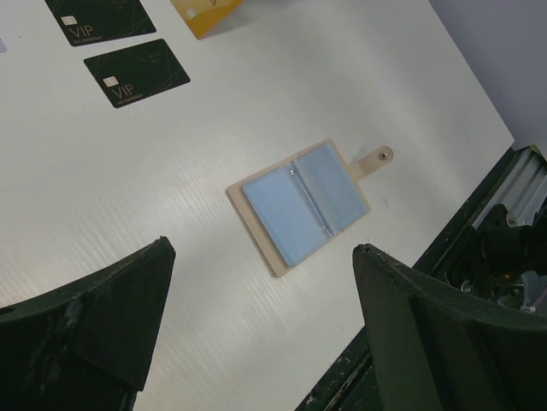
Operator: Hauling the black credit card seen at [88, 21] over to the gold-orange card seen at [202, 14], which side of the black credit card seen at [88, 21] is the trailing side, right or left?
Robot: left
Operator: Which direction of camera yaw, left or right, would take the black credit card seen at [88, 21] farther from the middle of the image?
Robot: right
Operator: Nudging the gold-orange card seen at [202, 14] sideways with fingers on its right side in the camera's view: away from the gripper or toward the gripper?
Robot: away from the gripper
